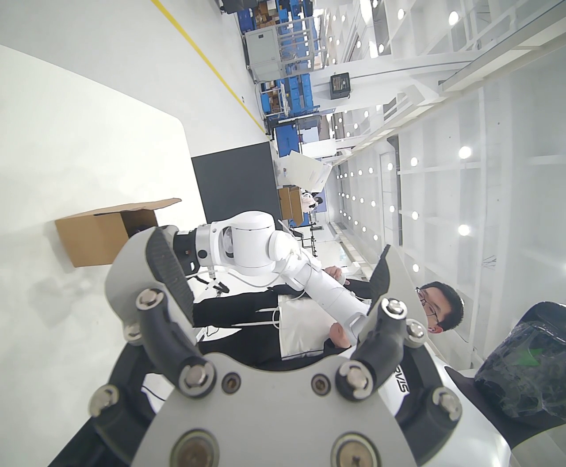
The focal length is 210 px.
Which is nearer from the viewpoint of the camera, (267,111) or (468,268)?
(468,268)

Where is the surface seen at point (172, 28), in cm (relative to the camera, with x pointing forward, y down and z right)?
(185.2, -197.2, -99.0)

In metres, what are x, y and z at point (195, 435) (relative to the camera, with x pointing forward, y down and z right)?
(0.047, 0.048, -0.019)

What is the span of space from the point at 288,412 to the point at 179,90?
8.325 feet

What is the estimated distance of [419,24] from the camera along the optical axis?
4.07 m

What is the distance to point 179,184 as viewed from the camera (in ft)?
2.21

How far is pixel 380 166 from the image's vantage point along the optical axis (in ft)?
22.51

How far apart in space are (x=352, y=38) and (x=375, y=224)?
5.43 metres

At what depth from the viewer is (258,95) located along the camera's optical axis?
570.7 centimetres

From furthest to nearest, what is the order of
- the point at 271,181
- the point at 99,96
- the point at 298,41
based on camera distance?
the point at 298,41, the point at 271,181, the point at 99,96

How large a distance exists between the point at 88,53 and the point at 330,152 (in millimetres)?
6480

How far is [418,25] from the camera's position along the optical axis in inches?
160.33

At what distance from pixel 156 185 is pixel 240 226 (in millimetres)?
375

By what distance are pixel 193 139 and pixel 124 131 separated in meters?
1.89

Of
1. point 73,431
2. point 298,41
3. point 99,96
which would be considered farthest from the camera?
point 298,41

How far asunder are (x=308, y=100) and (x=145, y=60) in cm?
485.0

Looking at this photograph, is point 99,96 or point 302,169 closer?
point 99,96

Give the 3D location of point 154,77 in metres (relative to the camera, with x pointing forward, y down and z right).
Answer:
(1.583, -1.255, -0.958)

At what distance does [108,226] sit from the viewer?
0.30 metres

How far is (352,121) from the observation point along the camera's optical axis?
705.0 centimetres

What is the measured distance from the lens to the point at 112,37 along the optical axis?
1178 millimetres

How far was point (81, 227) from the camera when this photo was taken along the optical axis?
0.30m

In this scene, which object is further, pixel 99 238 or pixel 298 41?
pixel 298 41
